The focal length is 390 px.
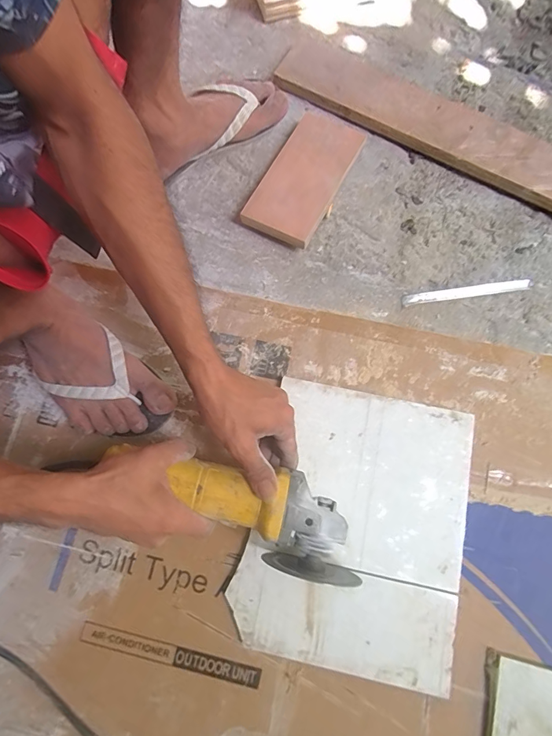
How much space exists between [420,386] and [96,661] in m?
0.484

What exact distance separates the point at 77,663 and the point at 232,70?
2.777 ft

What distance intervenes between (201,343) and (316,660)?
0.355 metres

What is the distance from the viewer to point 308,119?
59.4 cm

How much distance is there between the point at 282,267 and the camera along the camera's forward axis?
1.826 ft

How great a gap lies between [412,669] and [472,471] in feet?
0.722

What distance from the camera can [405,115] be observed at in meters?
0.581

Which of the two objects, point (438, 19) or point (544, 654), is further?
point (438, 19)

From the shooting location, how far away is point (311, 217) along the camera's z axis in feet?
1.722

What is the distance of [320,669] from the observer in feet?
1.364

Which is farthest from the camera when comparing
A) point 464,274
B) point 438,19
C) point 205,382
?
point 438,19

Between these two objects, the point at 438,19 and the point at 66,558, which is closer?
the point at 66,558

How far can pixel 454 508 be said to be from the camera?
0.447 metres

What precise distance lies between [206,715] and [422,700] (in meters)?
0.227

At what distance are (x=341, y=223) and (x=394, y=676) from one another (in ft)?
1.822

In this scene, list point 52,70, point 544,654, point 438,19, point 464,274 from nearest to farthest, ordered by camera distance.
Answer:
1. point 52,70
2. point 544,654
3. point 464,274
4. point 438,19

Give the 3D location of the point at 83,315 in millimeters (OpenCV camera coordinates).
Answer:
(-230, -63, 465)

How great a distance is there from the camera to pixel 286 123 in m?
0.608

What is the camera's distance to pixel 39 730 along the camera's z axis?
40.6 cm

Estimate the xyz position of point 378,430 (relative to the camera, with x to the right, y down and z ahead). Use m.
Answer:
(0.124, 0.075, 0.470)

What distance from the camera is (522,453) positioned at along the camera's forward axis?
0.467 m

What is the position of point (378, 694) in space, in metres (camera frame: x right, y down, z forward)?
(0.108, 0.344, 0.410)

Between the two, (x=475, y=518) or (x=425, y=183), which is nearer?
(x=475, y=518)
